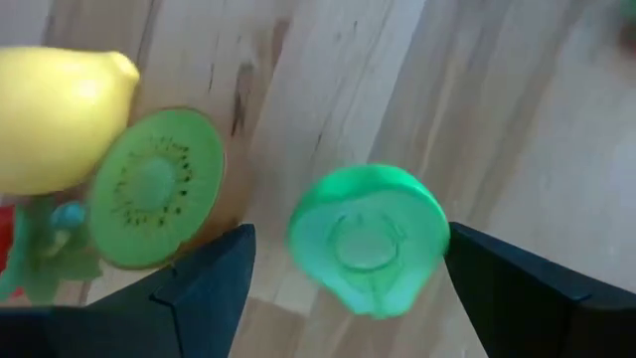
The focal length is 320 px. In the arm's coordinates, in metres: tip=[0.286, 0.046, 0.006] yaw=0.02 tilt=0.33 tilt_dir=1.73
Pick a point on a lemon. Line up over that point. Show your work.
Lemon: pixel (60, 119)
Where the gripper would land: (355, 233)
Error right in the image ≈ -0.082 m
Error up in the image ≈ 0.035 m
Image right, in the arm's axes = (cos(yaw), sin(yaw)) = (cos(0.02), sin(0.02)) = (1.000, 0.020)
Image up, in the arm's axes = (-sin(yaw), cos(yaw)) = (-0.020, 1.000)
Move = error right × image right + error up × image up = -0.082 × (1.000, 0.020) + 0.035 × (-0.020, 1.000) = (-0.083, 0.033) m
Goal = tip + move = (0.286, 0.046) + (-0.083, 0.033) = (0.203, 0.079) m
Distance to move = √((-0.083)² + 0.033²) = 0.089 m
Lined up before moving (within 0.02 m)? 0.089 ≥ 0.02, so no
